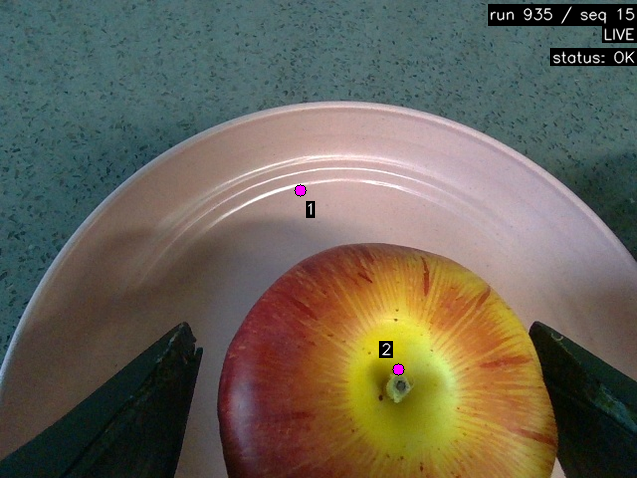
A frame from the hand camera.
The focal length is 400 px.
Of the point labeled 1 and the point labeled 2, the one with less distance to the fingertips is the point labeled 2.
